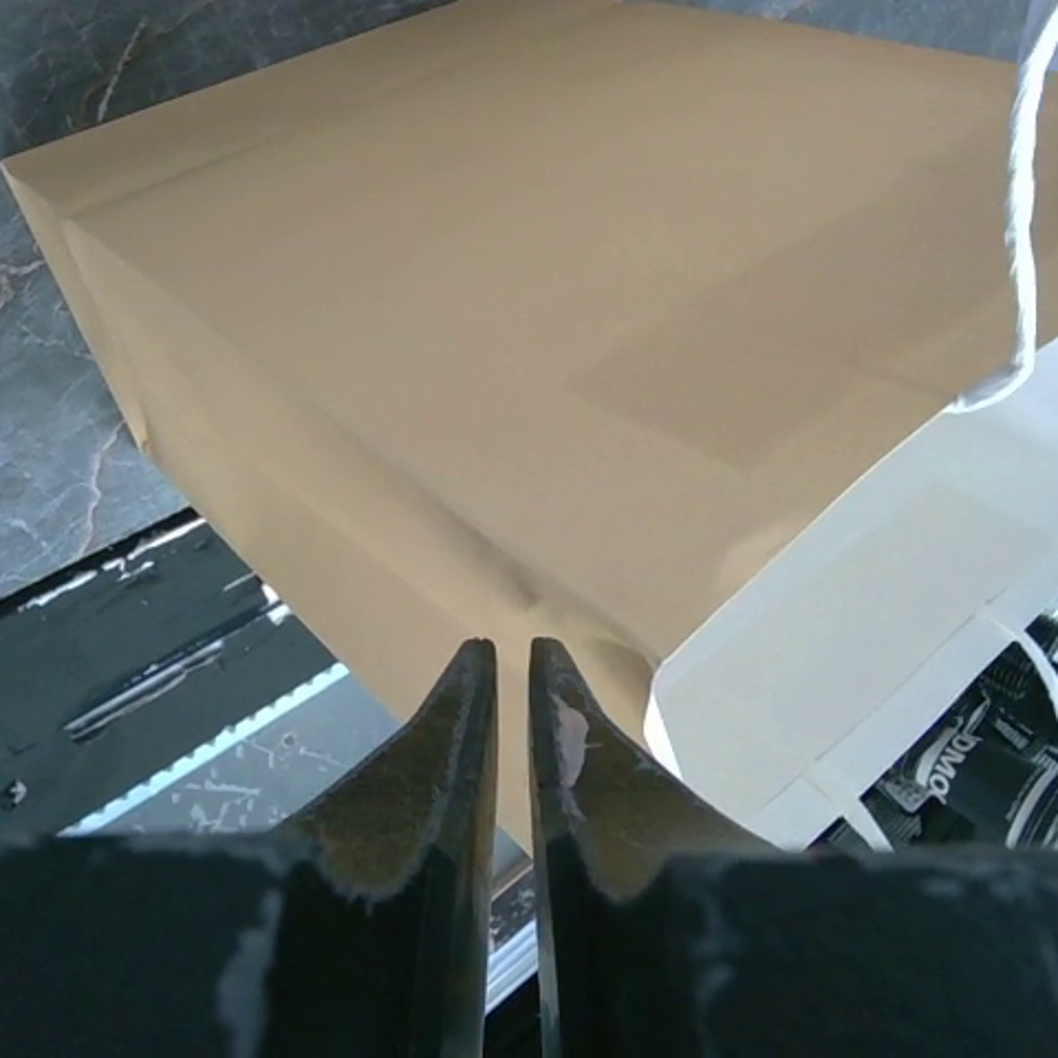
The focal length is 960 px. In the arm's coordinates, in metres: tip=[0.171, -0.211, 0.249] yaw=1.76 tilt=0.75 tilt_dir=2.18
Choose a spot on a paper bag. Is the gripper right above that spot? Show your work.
Paper bag: at (536, 276)
Spot straight below the gripper: (17, 266)
Error right in the picture ≈ 0.063 m
Error up in the picture ≈ 0.029 m
Picture right, in the arm's axes = (cos(yaw), sin(yaw)) = (cos(1.76), sin(1.76)) = (-0.188, 0.982)
Picture up, in the arm's axes = (-sin(yaw), cos(yaw)) = (-0.982, -0.188)
Move = error right × picture right + error up × picture up = 0.063 × (-0.188, 0.982) + 0.029 × (-0.982, -0.188) = (-0.040, 0.056) m
Goal = tip + move = (0.171, -0.211) + (-0.040, 0.056) = (0.131, -0.155) m
Distance to move = √((-0.040)² + 0.056²) = 0.069 m
Lined up (within 0.02 m)? 0.069 ≥ 0.02, so no
